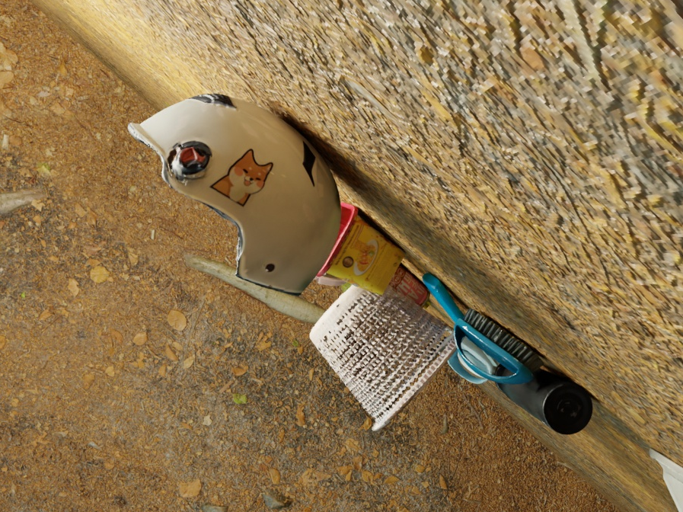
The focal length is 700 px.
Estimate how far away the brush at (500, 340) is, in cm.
96.9
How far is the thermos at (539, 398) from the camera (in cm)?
102.7
